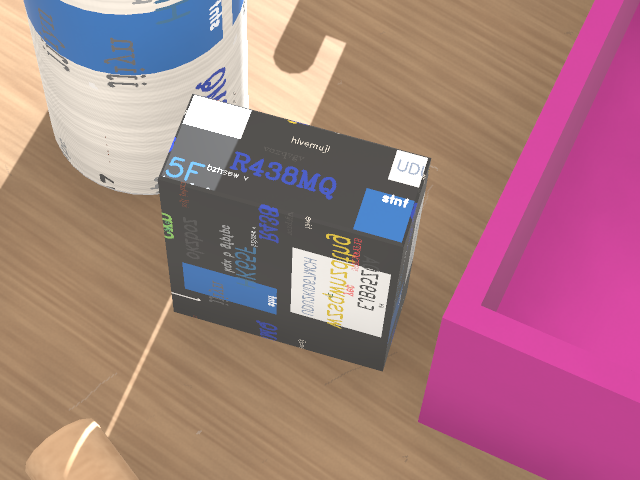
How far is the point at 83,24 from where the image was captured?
42.5 centimetres

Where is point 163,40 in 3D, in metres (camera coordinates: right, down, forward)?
(-0.044, -0.056, 0.432)

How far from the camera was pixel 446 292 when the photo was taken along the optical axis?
0.496m

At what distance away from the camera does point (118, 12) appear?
0.418 meters

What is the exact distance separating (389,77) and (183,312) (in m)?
0.114

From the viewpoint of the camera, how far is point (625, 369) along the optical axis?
1.323 ft

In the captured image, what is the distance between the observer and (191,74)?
452 millimetres

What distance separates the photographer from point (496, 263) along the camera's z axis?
417 millimetres

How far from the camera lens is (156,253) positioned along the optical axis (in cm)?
49.9

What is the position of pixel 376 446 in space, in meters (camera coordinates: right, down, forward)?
(0.017, 0.063, 0.471)

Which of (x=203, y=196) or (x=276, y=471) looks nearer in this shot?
(x=203, y=196)

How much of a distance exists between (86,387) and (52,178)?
0.250ft

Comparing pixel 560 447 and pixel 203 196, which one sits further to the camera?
pixel 560 447

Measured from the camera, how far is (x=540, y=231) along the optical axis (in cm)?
50.4

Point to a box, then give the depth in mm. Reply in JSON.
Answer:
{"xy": [290, 229], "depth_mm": 418}

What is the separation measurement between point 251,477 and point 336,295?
64 millimetres

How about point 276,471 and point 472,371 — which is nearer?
point 472,371

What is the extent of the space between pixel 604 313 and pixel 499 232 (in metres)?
0.085
